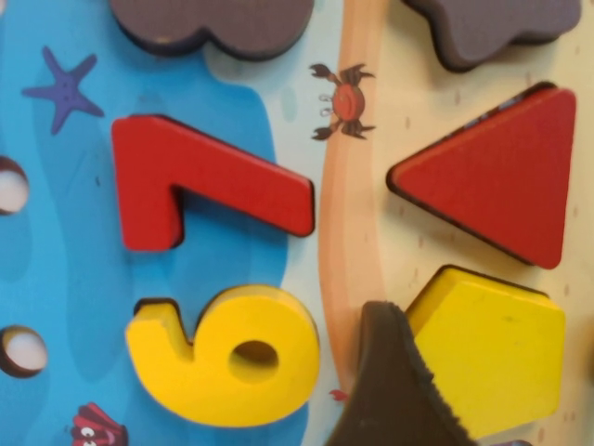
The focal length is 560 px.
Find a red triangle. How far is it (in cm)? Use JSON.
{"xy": [496, 177], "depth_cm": 10.8}
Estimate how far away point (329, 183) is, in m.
0.112
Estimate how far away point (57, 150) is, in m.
0.114
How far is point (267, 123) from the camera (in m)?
0.110
